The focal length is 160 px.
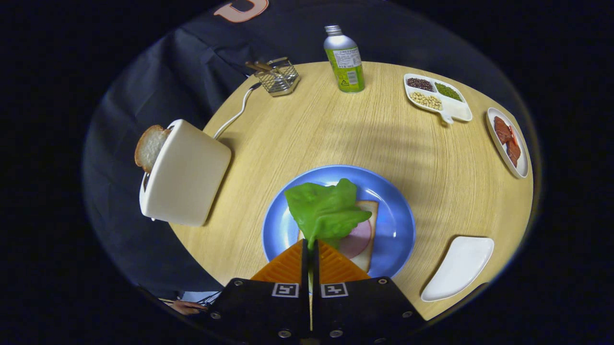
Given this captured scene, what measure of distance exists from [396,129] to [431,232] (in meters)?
0.201

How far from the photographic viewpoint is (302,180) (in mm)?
225

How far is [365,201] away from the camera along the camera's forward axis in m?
0.195

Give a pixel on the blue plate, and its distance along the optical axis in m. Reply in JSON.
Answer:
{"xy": [394, 211], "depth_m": 0.178}

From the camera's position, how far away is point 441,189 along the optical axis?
0.176 m

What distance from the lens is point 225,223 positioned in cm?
28.6

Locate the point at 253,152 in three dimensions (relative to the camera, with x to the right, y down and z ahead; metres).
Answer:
(-0.126, -0.066, 0.327)

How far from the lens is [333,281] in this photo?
0.075m

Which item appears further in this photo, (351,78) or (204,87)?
(204,87)

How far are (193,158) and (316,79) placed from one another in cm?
38.3

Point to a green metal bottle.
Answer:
(345, 60)

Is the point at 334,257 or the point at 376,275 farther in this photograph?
the point at 376,275

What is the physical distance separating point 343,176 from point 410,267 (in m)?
0.186

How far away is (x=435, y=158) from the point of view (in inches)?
7.59

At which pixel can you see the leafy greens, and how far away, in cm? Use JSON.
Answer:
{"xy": [325, 209], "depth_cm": 15.9}

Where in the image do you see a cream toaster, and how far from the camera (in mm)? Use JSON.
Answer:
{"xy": [184, 174], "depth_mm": 222}

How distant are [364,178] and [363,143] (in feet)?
0.278

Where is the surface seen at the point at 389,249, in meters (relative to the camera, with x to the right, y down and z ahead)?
(0.102, 0.106, 0.166)

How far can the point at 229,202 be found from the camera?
302mm

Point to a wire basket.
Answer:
[279,76]

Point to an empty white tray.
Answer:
[458, 268]

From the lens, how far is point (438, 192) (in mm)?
178

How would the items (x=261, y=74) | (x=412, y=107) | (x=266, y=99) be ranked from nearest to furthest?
1. (x=412, y=107)
2. (x=261, y=74)
3. (x=266, y=99)
